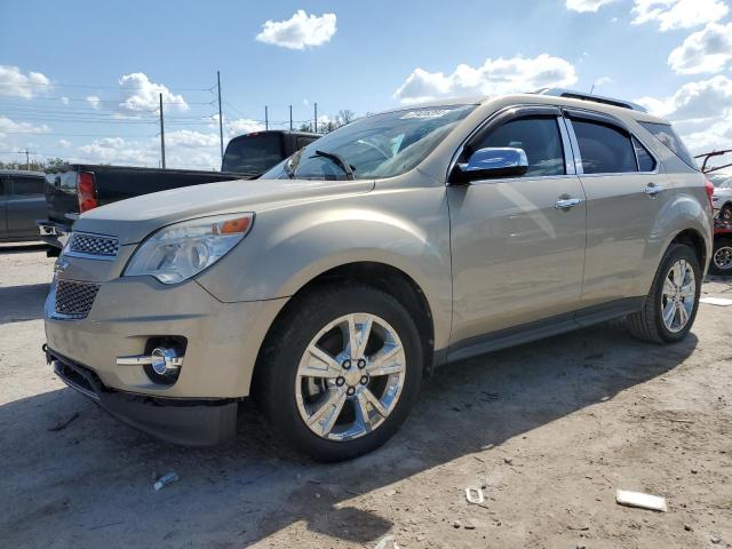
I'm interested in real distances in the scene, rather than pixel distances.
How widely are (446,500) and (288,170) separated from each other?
7.49 feet

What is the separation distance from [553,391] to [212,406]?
2.29 m

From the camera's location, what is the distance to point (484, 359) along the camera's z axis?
433cm

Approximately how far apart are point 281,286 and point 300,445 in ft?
2.45

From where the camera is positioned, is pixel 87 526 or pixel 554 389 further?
pixel 554 389

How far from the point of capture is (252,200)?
2623mm

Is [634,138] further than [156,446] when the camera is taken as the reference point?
Yes

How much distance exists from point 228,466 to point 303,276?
1.05m

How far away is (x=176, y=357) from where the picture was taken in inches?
93.1

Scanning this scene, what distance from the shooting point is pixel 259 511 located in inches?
93.5

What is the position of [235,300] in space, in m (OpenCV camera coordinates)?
(-0.54, 0.11, 2.35)

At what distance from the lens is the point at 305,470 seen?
2.69 metres

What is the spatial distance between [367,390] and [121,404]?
1.11m

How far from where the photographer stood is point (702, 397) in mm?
3621

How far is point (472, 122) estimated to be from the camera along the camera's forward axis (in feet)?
10.8

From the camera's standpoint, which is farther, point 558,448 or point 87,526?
point 558,448

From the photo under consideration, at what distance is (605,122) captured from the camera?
13.7 ft

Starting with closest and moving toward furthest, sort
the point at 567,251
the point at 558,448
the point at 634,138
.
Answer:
the point at 558,448 < the point at 567,251 < the point at 634,138

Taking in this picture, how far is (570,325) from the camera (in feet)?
12.5

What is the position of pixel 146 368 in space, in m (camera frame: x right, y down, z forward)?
(-0.93, 0.40, 2.43)

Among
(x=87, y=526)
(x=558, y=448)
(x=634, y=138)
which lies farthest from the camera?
(x=634, y=138)

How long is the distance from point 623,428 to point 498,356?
4.37 ft

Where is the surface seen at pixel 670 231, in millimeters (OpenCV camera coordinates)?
(2327, -327, 4348)
